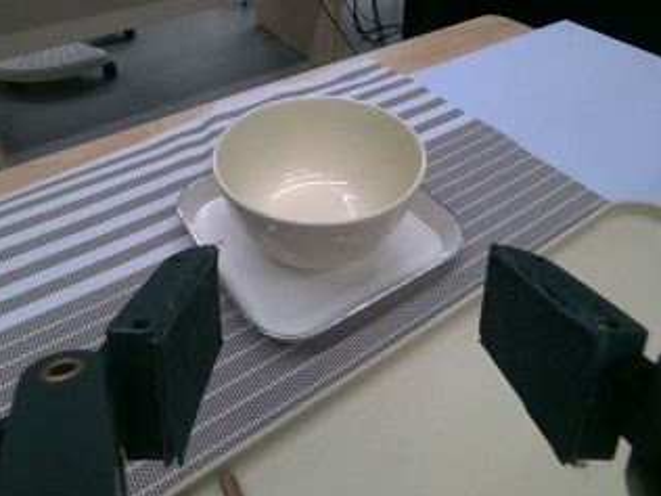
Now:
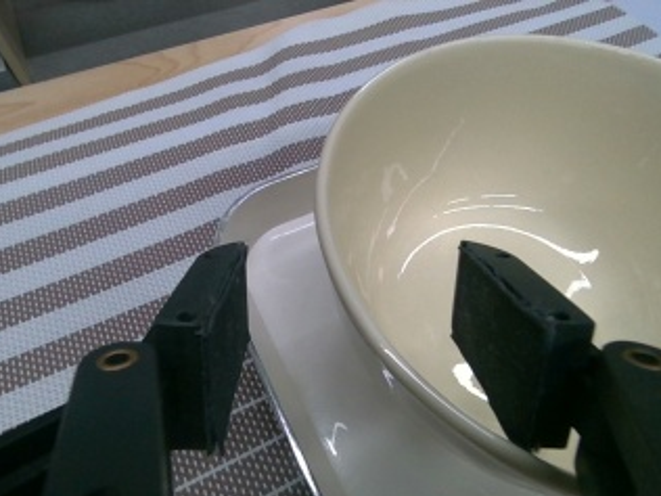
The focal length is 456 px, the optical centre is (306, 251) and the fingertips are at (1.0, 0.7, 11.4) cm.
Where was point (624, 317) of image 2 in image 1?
[365, 203]
